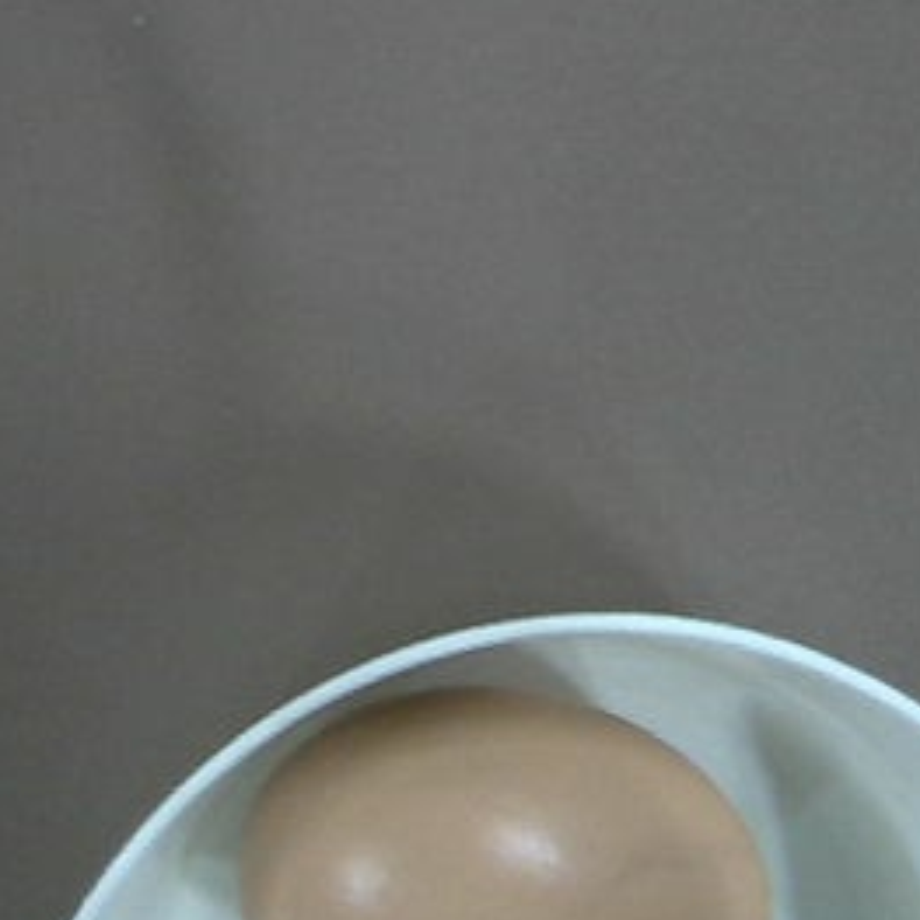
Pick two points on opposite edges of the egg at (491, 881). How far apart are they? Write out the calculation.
Actual size ≈ 5.8 cm
Opposite edges: (239, 881), (764, 881)
Size in the image = 764 − 239 = 525 px
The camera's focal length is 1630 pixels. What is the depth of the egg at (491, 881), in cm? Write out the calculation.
Distance = focal length × actual size ÷ size in the image = 1630 × 5.8 ÷ 525 = 18.0 cm
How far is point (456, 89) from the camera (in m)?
0.209
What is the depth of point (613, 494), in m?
0.210
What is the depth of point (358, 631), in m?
0.208
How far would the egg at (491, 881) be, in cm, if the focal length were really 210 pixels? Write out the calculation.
Distance = focal length × actual size ÷ size in the image = 210 × 5.8 ÷ 525 = 2.3 cm
